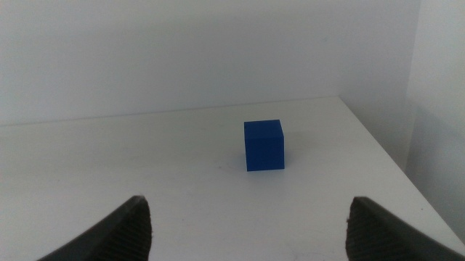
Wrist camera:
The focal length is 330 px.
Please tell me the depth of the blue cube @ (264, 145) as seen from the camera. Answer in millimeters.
431mm
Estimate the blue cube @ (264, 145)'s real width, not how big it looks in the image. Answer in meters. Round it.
0.05m
